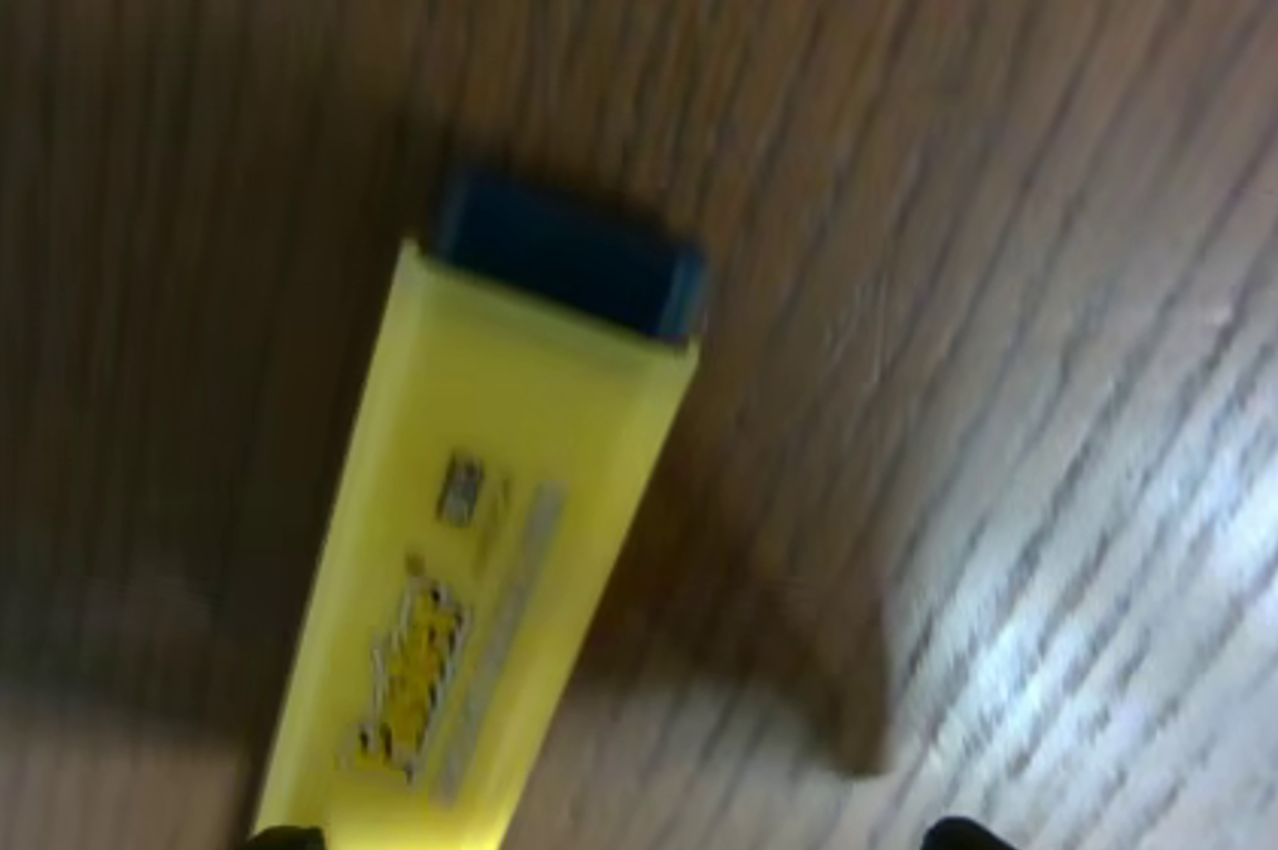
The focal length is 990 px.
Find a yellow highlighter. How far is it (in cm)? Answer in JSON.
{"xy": [538, 347], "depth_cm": 7.7}
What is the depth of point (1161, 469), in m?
0.093
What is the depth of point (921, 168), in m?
0.085
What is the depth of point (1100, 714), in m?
0.103
